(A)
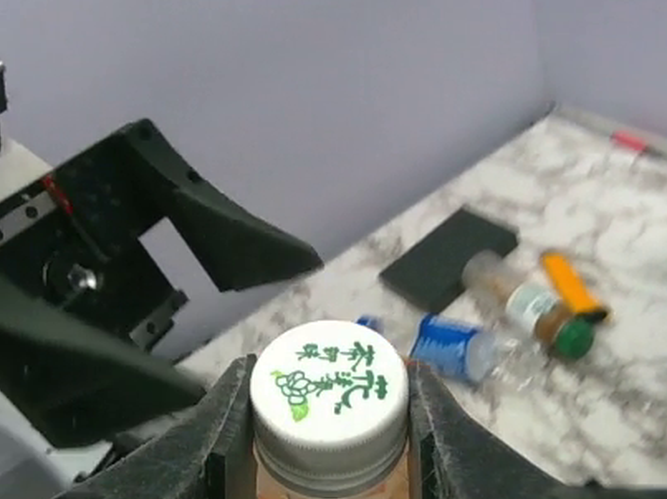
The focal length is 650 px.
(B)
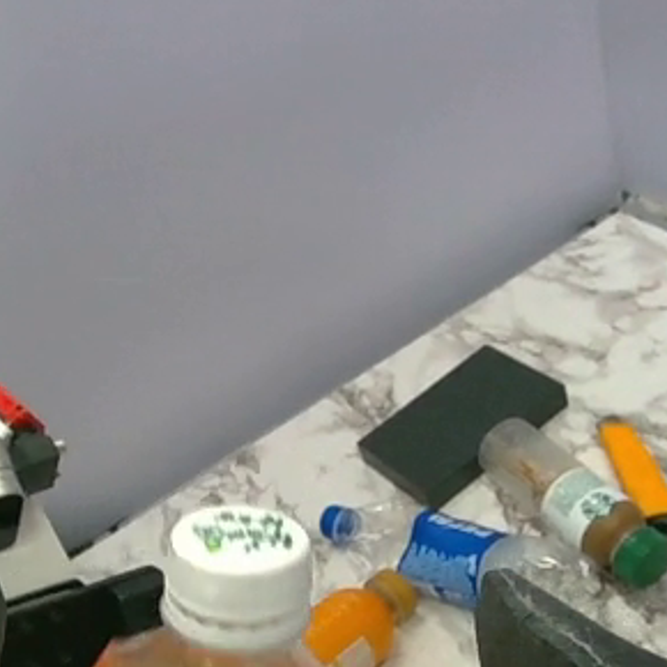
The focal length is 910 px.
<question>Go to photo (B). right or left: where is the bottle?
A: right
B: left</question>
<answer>A</answer>
